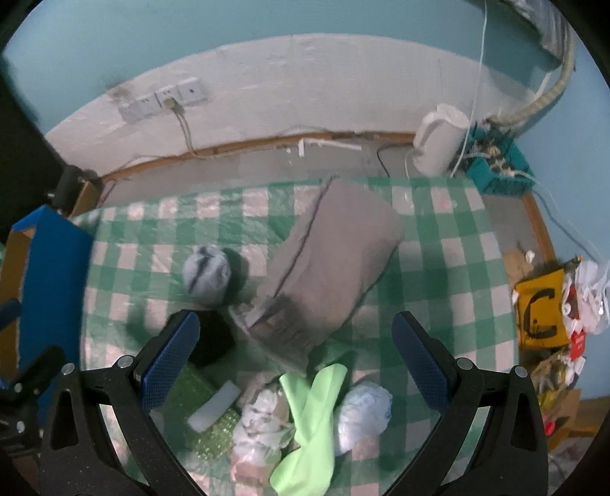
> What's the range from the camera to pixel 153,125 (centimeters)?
approx. 66.4 centimeters
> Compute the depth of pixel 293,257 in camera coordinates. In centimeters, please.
approx. 23.1 centimeters
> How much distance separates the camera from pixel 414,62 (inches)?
approx. 19.3 inches
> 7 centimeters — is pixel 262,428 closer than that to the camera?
no
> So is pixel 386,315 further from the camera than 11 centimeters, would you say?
yes
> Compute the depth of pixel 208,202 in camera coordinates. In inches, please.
approx. 10.8 inches
